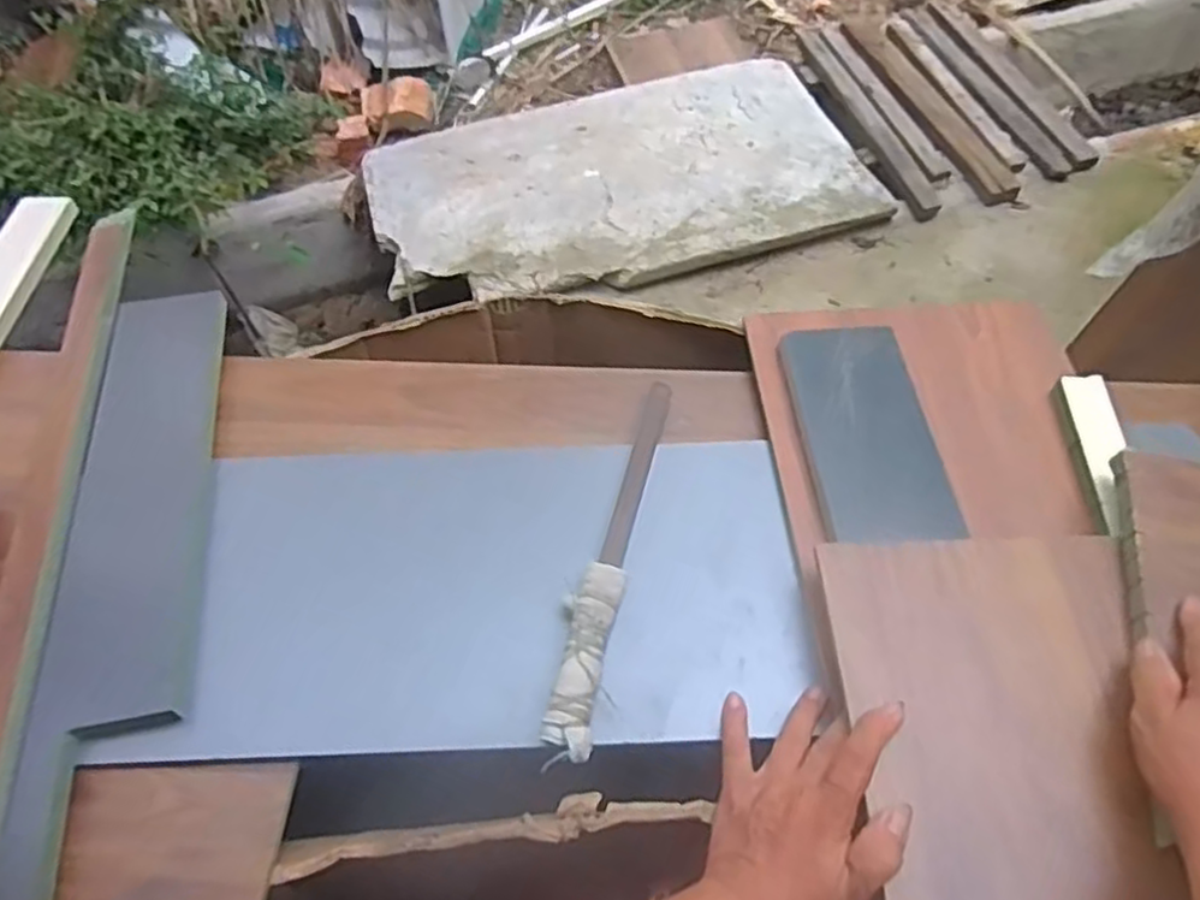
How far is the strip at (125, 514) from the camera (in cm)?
62.3
